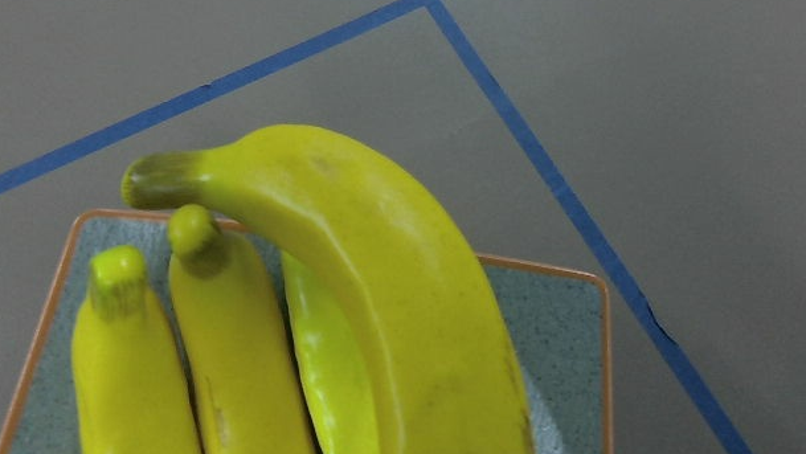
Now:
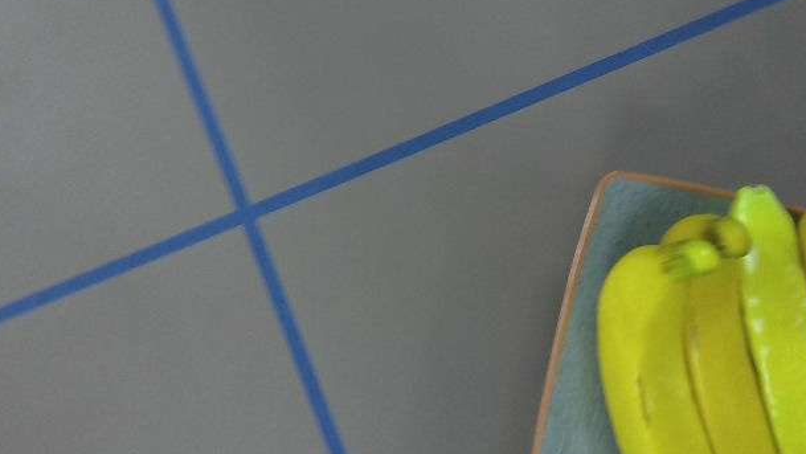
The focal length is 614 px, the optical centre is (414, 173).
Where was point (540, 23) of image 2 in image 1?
[8, 121]
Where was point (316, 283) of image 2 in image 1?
out of view
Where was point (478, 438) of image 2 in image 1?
out of view
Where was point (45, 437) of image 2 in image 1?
out of view
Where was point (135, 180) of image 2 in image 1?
out of view
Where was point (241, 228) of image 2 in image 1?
out of view
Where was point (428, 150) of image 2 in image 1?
out of view
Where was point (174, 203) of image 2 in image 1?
out of view
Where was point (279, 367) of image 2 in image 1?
out of view
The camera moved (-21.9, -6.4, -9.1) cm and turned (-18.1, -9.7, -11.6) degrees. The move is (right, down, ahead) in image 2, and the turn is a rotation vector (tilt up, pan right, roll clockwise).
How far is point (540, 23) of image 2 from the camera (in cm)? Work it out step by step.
In image 1: (8, 121)
Lens distortion: small
Corrected for the turn = (8, 121) rotated by (18.1, 9.7, 11.6) degrees = (150, -145)
Shift in x = 150 − 540 = -390 px
Pixels from centre = 150 − 414 = -264 px
Depth = (focal length × move right − pixels from centre × move ahead) / shift = (614 × (-21.9) − (-264) × (-9.1)) / (-390) = (-13446.6 − 2402.4) / (-390) = -15849 / (-390) = 40.6 cm
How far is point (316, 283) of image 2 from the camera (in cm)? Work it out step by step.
In image 1: out of view, so can't triangulate
Estimated depth ≈ 40.8 cm
